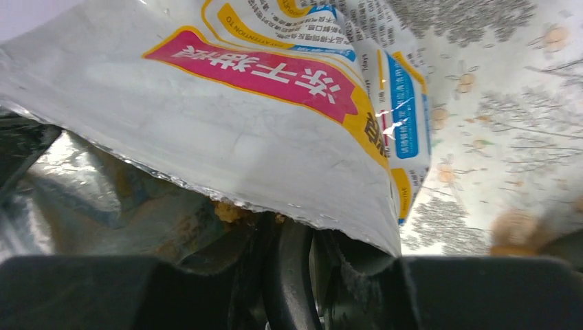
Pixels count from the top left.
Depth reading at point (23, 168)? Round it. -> 6 inches
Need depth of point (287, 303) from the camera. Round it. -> 3 inches
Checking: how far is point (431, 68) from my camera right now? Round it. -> 11 inches
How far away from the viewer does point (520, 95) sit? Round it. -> 9 inches
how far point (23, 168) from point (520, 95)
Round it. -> 13 inches
